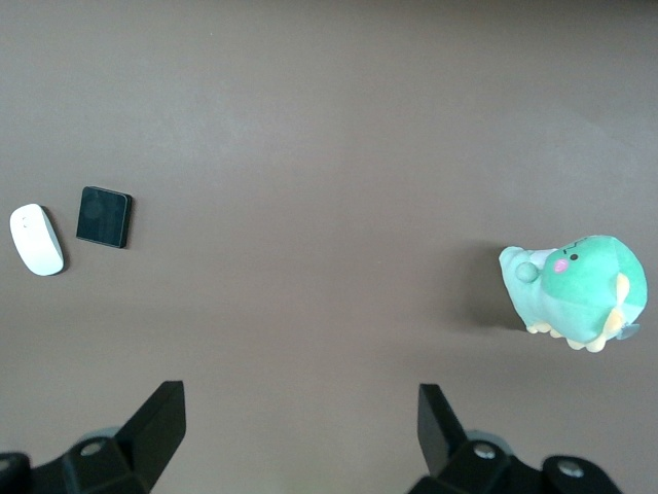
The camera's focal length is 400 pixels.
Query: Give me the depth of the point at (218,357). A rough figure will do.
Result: 642 millimeters
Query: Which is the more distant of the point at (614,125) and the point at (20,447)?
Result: the point at (20,447)
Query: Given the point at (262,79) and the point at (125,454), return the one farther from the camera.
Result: the point at (262,79)
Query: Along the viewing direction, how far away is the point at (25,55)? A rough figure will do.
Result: 601 millimeters
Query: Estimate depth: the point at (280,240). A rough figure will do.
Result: 616 millimeters
